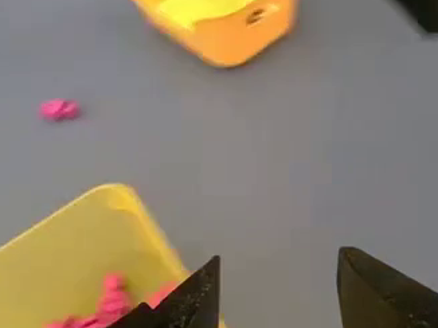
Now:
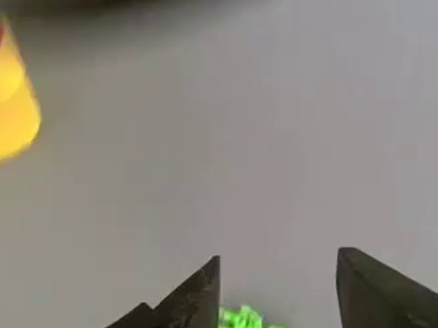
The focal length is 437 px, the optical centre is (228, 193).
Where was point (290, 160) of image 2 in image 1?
out of view
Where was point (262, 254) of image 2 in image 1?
out of view
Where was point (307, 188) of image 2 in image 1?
out of view
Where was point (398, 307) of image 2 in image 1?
on the gripper
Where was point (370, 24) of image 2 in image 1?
out of view
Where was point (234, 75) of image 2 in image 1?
hidden
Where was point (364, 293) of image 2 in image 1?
on the gripper
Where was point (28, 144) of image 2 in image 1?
out of view
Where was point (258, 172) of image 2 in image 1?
out of view
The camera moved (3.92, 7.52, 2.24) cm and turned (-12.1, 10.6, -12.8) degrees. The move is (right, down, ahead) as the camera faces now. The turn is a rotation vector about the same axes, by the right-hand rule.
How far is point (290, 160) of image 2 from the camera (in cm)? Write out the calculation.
Same point in image 1: out of view, so can't triangulate
Estimated depth ≈ 22.6 cm
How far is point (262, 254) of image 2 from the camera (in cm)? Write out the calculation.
Same point in image 1: out of view, so can't triangulate
Estimated depth ≈ 20.7 cm
